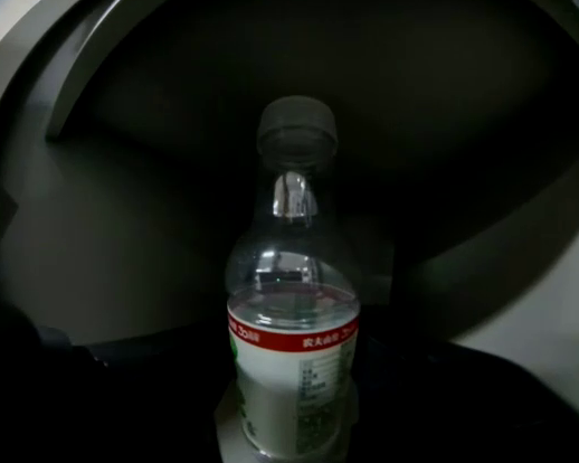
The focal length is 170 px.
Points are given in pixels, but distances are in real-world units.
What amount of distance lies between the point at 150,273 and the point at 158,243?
0.03 m

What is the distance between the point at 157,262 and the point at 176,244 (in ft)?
0.09

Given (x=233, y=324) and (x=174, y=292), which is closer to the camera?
(x=233, y=324)

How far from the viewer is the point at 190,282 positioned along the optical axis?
6.62 inches

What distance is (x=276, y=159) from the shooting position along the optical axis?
7.0cm

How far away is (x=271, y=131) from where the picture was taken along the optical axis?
0.07 meters

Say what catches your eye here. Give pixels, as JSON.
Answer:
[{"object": "clear plastic bottle", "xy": [292, 366]}]

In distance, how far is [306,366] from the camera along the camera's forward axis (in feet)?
0.16

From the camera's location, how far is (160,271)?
128 millimetres

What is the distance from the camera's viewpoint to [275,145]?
0.228 feet

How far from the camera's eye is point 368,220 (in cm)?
31.5

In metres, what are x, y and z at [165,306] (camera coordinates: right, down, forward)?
(-0.119, 0.071, 0.132)

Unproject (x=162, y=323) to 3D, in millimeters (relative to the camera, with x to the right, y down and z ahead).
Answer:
(-121, 86, 126)

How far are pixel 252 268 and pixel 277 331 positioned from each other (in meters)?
0.02

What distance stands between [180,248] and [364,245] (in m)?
0.30

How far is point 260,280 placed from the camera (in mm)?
59

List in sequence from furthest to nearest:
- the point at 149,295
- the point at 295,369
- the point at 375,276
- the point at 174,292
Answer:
the point at 375,276 > the point at 174,292 > the point at 149,295 > the point at 295,369

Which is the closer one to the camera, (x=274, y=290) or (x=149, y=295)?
(x=274, y=290)
